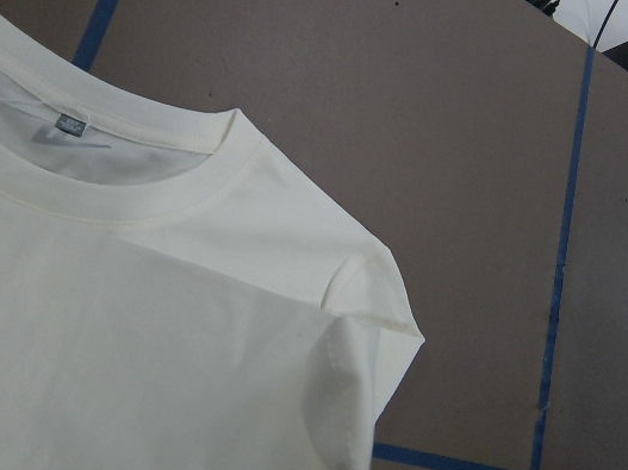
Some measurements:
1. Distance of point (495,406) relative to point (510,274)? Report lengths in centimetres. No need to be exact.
approx. 8 centimeters
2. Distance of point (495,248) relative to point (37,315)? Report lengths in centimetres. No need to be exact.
approx. 27 centimeters
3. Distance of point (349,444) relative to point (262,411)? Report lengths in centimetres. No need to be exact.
approx. 9 centimeters
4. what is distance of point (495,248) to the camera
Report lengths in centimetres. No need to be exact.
approx. 36 centimeters
